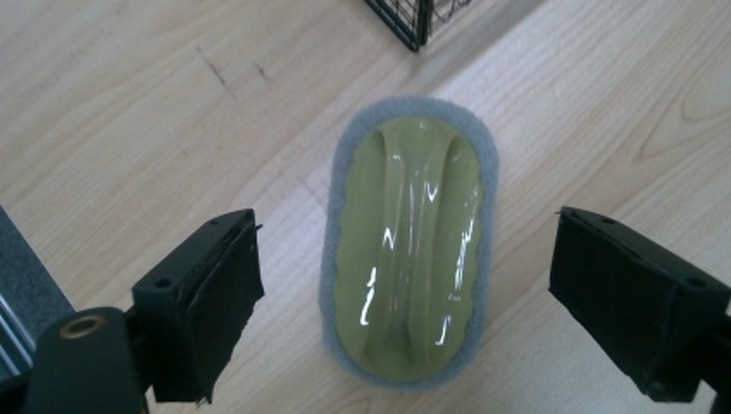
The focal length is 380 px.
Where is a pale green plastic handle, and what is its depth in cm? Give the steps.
Location: (409, 219)
Edges: (396, 380), (420, 117)
Span in pixels = √((420 − 396)² + (380 − 117)²) = 264 px
True span ≈ 11.4 cm
Distance from the camera = focal length × true span ÷ span in pixels = 380 × 11.4 ÷ 264 = 16.4 cm
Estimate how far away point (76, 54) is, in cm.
22.6
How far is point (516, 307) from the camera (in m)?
0.183
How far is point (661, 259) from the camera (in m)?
0.071
